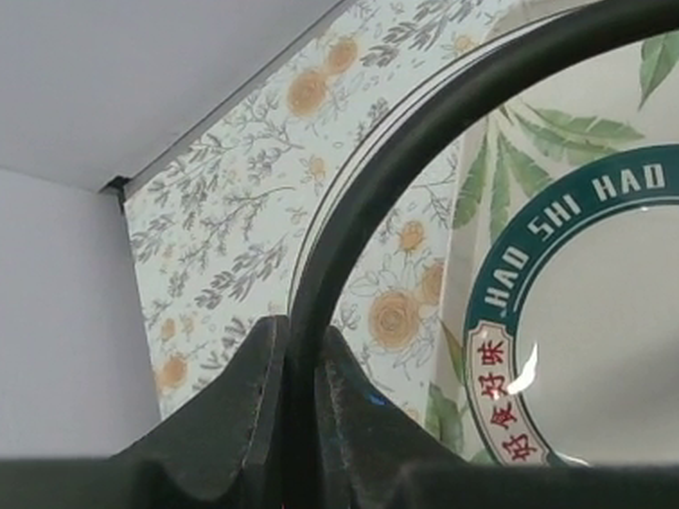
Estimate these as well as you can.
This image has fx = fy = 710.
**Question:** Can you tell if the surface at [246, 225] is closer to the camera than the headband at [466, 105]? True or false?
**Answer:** False.

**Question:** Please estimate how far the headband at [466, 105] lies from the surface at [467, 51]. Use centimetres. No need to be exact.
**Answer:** Best guess: 37 cm.

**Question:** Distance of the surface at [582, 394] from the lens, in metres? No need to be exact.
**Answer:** I'd say 0.37 m.

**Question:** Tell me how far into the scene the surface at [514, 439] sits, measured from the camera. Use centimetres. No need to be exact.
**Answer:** 38 cm or so.

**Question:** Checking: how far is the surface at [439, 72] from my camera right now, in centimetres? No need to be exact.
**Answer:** About 48 cm.

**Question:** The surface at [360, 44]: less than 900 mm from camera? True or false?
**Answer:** True.

